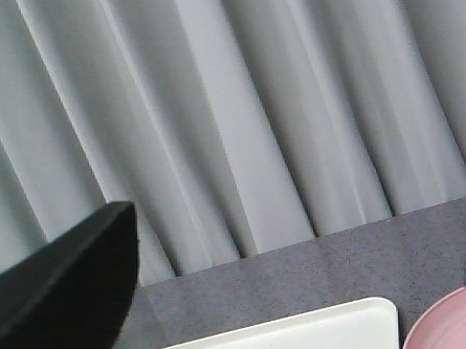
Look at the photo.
Am I to the right of the pink plate at (446, 347), meaning I should slide left?
Answer: Nope
How far ahead along the tool axis is the pink plate at (446, 347) from the TCP (centimeters)? Digits only.
Answer: 26.8
